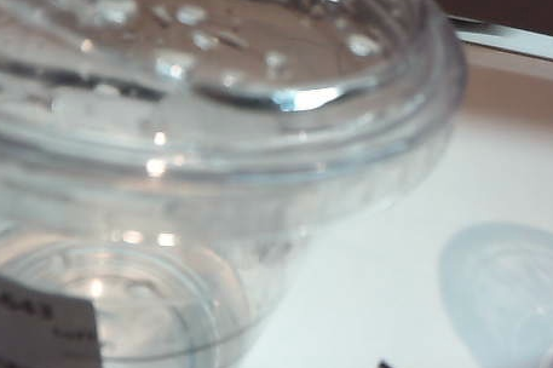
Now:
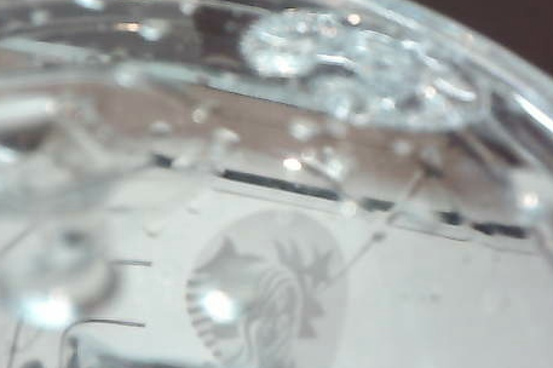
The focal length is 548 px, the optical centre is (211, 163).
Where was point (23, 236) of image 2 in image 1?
out of view
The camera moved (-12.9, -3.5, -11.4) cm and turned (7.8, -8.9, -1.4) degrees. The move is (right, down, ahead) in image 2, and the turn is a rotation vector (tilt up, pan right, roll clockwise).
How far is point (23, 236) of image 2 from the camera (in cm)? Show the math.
Same point in image 1: out of view, so can't triangulate
Depth by eye ≈ 29.6 cm
